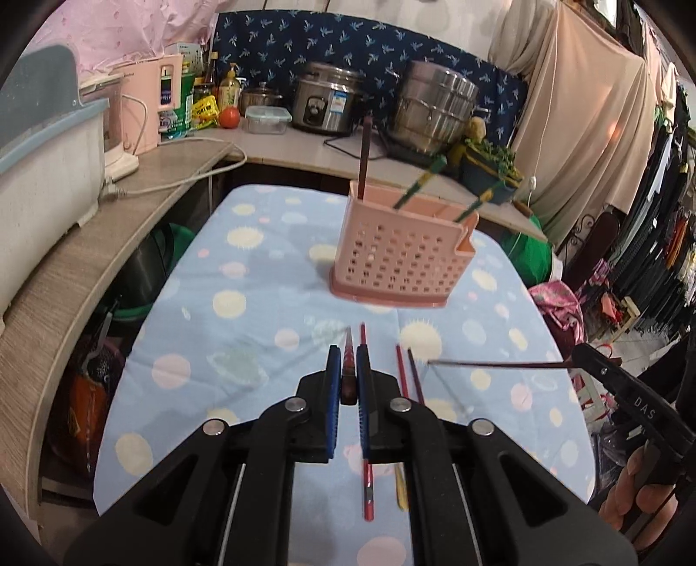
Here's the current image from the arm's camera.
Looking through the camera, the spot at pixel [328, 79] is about 689 millimeters away.
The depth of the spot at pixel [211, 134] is 663 millimeters.
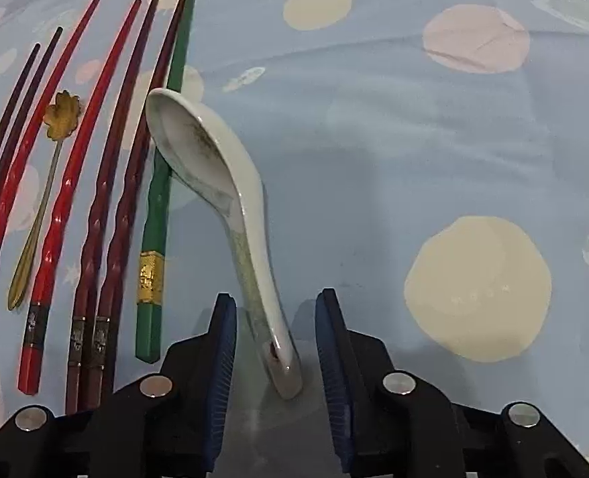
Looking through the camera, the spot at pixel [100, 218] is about 160 millimeters away.
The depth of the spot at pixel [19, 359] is 148 millimeters.
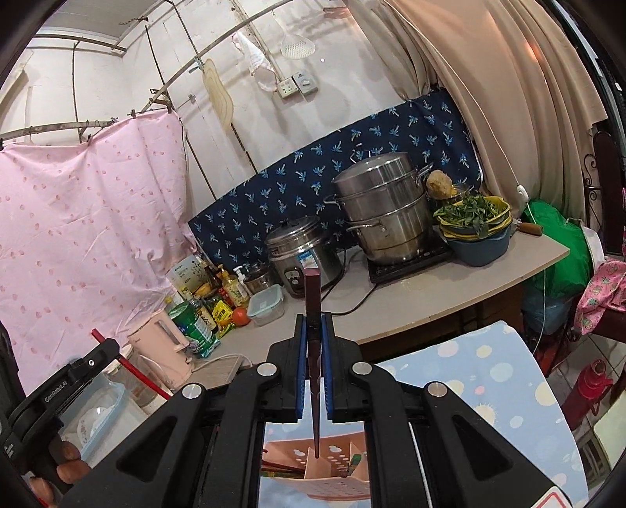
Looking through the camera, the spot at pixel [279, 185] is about 1037 millimeters away.
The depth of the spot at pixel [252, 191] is 1068 millimeters.
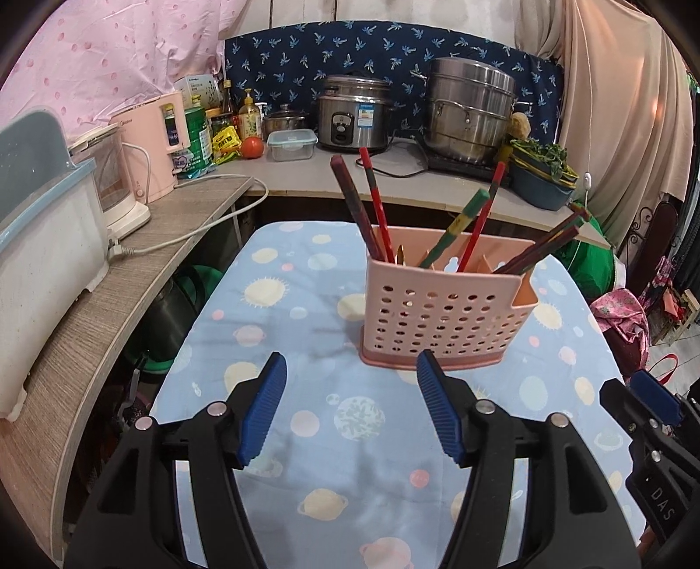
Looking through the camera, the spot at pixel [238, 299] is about 369 millimeters away.
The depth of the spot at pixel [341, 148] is 771 millimeters.
